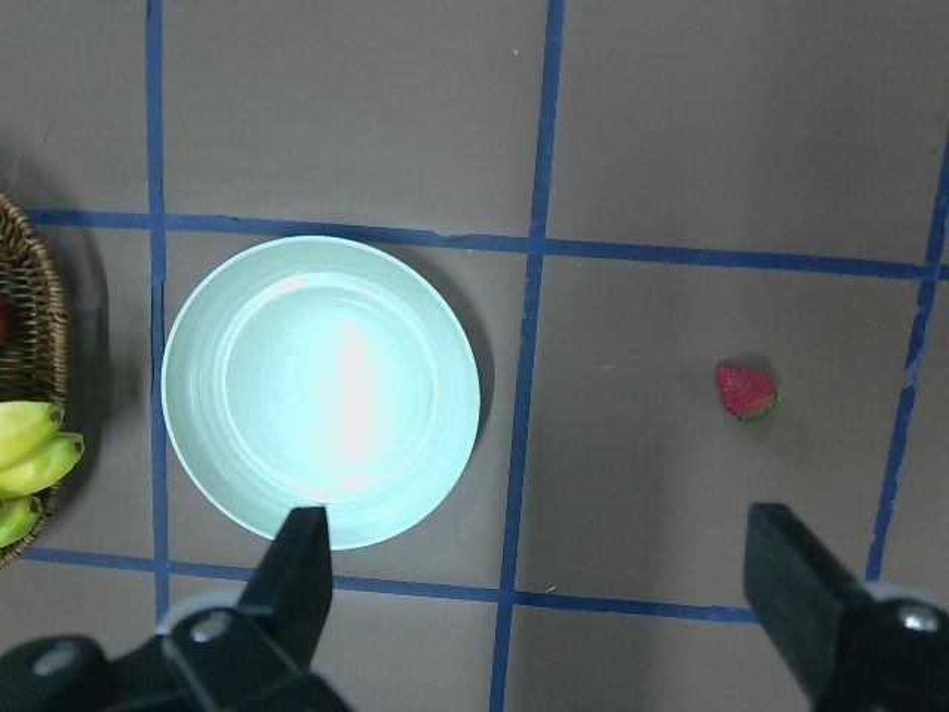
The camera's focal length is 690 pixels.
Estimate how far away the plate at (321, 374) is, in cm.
42.3
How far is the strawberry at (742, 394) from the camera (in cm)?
39.1
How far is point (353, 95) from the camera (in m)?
0.413
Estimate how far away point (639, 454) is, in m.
0.447
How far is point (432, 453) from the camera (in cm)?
43.8
